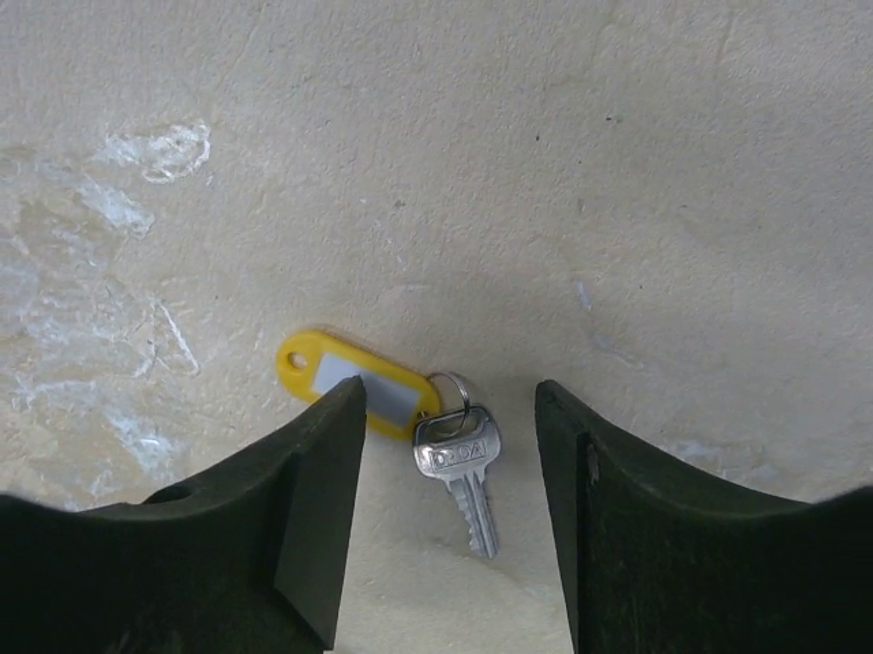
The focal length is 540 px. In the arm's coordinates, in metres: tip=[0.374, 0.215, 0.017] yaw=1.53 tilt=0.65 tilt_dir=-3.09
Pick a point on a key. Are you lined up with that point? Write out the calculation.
Key: pixel (456, 459)
Where the gripper would land, going straight down: (442, 385)
Gap right in the picture ≈ 0.004 m
Gap up in the picture ≈ -0.023 m
Picture right, in the arm's axes = (cos(yaw), sin(yaw)) = (cos(1.53), sin(1.53)) = (0.041, 0.999)
Picture up, in the arm's axes = (-sin(yaw), cos(yaw)) = (-0.999, 0.041)
Move = gap right · picture right + gap up · picture up = 0.004 · (0.041, 0.999) + (-0.023) · (-0.999, 0.041) = (0.023, 0.003) m
New position = tip + move = (0.374, 0.215) + (0.023, 0.003) = (0.397, 0.218) m
Length of the move = √(0.023² + 0.003²) = 0.023 m
Lined up (within 0.02 m)? 0.023 ≥ 0.02, so no
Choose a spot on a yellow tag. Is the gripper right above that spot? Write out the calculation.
Yellow tag: pixel (314, 360)
Where the gripper would land, going straight down: (442, 385)
Gap right in the picture ≈ -0.036 m
Gap up in the picture ≈ 0.008 m
Picture right, in the arm's axes = (cos(yaw), sin(yaw)) = (cos(1.53), sin(1.53)) = (0.041, 0.999)
Picture up, in the arm's axes = (-sin(yaw), cos(yaw)) = (-0.999, 0.041)
Move = gap right · picture right + gap up · picture up = -0.036 · (0.041, 0.999) + 0.008 · (-0.999, 0.041) = (-0.009, -0.036) m
New position = tip + move = (0.374, 0.215) + (-0.009, -0.036) = (0.365, 0.179) m
Length of the move = √((-0.009)² + (-0.036)²) = 0.037 m
Lined up (within 0.02 m)? 0.037 ≥ 0.02, so no
